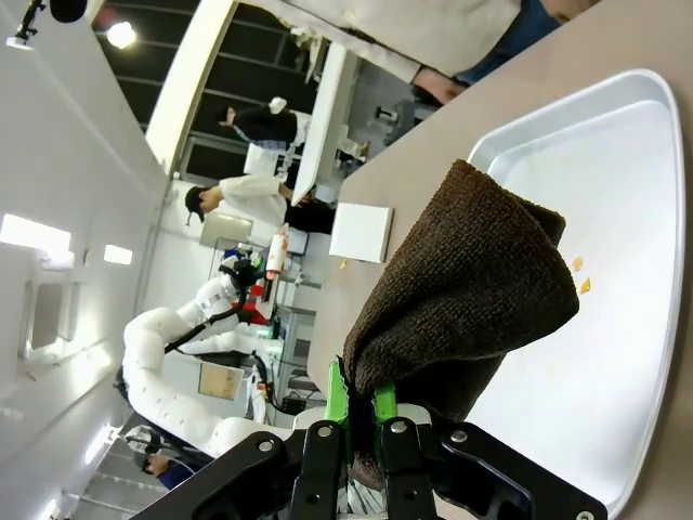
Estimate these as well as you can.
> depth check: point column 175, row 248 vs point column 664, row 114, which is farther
point column 175, row 248
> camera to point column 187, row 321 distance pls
1.21 metres
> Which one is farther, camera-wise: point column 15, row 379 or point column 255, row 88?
point column 255, row 88
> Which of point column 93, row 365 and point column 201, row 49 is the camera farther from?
point column 201, row 49
